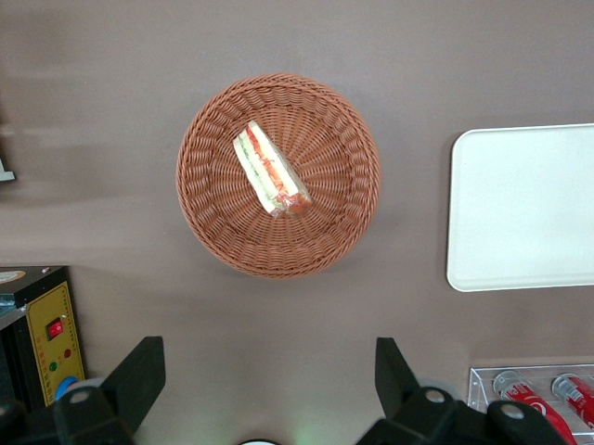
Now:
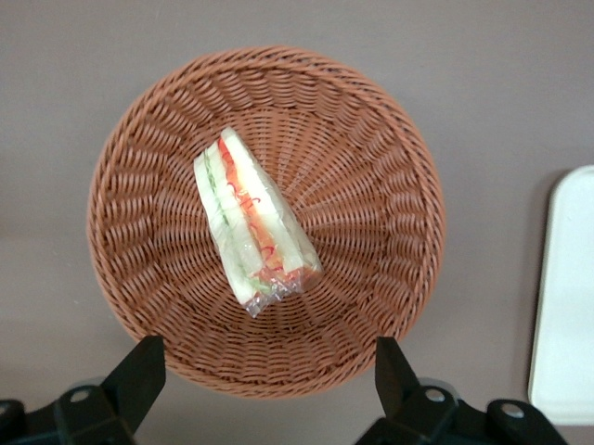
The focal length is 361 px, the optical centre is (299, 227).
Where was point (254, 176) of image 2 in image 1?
[270, 148]
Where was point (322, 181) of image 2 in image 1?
[309, 148]
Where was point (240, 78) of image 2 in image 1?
[257, 92]
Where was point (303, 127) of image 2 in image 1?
[296, 117]
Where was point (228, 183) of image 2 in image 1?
[256, 152]
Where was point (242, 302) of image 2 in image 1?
[269, 212]
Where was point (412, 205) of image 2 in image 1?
[362, 159]
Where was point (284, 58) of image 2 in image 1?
[282, 80]
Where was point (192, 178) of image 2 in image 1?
[232, 151]
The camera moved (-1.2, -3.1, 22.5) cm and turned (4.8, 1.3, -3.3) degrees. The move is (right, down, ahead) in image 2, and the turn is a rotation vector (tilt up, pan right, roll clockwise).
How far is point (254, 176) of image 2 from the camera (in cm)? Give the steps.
In image 1: (270, 148)
Lens distortion: small
Corrected for the turn = (270, 148) rotated by (-4.8, -1.3, 3.3) degrees = (266, 177)
Parallax in x = 266 − 254 = 12 px
Pixels from centre = 266 − 299 = -33 px
Depth = (focal length × move right − pixels from centre × move ahead) / parallax = (361 × (-1.2) − (-33) × 22.5) / 12 = (-433.2 − (-742.5)) / 12 = 309.3 / 12 = 25.8 cm
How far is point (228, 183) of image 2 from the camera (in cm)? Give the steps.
In image 1: (256, 152)
Lens distortion: small
Corrected for the turn = (256, 152) rotated by (-4.8, -1.3, 3.3) degrees = (252, 180)
Parallax in x = 252 − 228 = 24 px
Pixels from centre = 252 − 299 = -47 px
Depth = (focal length × move right − pixels from centre × move ahead) / parallax = (361 × (-1.2) − (-47) × 22.5) / 24 = (-433.2 − (-1057.5)) / 24 = 624.3 / 24 = 26.0 cm
